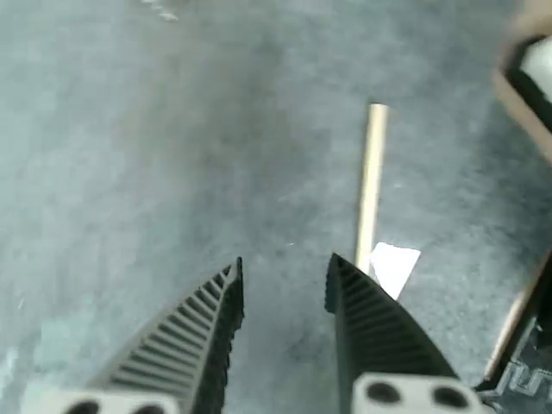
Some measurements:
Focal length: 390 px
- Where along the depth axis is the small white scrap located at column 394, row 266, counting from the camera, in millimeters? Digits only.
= 179
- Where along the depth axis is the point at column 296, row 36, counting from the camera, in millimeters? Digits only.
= 172
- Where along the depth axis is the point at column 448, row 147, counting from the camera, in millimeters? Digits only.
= 169
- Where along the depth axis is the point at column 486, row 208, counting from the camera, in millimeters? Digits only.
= 171
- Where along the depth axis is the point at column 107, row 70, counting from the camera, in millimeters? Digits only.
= 184
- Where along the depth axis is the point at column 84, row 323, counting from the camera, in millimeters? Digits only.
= 204
